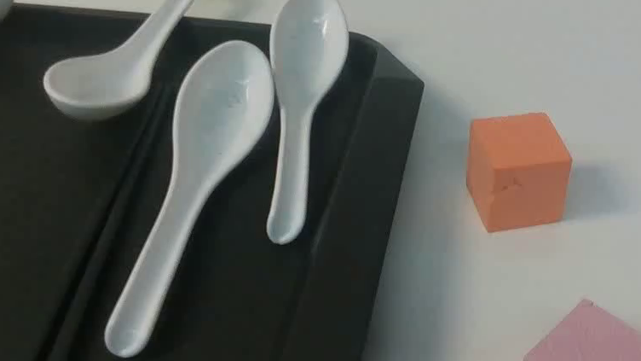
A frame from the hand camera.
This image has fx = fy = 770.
**Depth check: is the longest white spoon at [200, 153] in front of the surface at [505, 334] from the camera's point of view?**
No.

**Please identify which of the surface at [182, 194] and the surface at [125, 329] is nearest the camera. Tell me briefly.**
The surface at [125, 329] sits closer.

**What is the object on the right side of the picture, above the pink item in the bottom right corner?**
It is an orange cube.

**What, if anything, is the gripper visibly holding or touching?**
No gripper is visible in the photo, and nothing is seen being held or touched by one.

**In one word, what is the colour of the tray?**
Black

